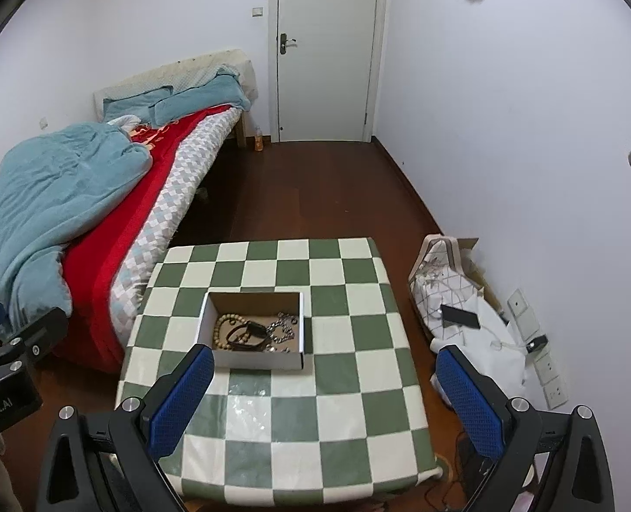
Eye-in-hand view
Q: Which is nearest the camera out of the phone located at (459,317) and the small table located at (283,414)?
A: The small table is the nearer one.
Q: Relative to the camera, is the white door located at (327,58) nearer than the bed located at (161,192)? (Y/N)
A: N
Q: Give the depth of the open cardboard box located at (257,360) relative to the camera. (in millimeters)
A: Roughly 400 mm from the viewpoint.
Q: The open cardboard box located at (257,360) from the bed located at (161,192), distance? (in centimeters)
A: I get 72.8 cm.
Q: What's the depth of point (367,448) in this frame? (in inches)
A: About 13.1 in from the camera.
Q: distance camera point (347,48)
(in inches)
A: Depth: 67.0 in.
